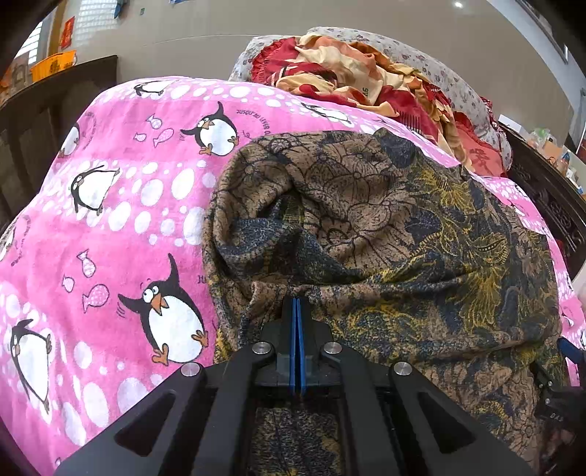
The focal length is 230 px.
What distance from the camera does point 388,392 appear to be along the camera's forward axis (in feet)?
0.20

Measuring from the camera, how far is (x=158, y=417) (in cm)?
4.4

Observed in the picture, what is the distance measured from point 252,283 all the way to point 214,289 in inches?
0.78

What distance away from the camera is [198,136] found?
0.500ft

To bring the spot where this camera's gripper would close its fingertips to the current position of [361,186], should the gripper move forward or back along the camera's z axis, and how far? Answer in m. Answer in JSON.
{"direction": "forward", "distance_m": 0.027}

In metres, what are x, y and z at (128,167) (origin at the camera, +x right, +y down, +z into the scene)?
(-0.132, -0.063, 0.137)

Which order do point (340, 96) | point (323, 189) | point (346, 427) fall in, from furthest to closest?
point (340, 96)
point (323, 189)
point (346, 427)

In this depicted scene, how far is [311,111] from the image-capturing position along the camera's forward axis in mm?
185

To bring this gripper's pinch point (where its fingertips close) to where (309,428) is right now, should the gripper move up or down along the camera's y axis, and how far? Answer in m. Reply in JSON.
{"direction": "down", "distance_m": 0.044}

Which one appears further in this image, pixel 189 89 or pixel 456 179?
pixel 456 179

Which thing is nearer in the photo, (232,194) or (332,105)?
(232,194)

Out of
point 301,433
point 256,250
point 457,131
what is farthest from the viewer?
point 457,131

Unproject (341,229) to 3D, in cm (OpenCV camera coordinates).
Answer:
(3.2, -1.1, 14.8)

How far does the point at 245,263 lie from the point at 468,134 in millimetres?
1032

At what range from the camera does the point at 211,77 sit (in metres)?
0.89

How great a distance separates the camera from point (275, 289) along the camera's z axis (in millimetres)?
118

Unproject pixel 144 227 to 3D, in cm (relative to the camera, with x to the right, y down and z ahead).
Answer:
(-9.5, -1.2, 12.1)

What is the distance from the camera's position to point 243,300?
11.3 cm

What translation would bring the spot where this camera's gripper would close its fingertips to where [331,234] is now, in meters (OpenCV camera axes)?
(0.025, -0.042, 0.016)

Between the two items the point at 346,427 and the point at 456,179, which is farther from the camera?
the point at 456,179

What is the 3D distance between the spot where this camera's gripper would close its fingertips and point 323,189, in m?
0.08

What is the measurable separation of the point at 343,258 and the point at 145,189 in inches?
5.73

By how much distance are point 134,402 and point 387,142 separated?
25.4cm

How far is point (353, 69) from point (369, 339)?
24.05 inches

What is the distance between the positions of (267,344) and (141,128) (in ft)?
0.67

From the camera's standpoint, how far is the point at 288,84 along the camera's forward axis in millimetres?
313

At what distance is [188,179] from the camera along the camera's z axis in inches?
5.55
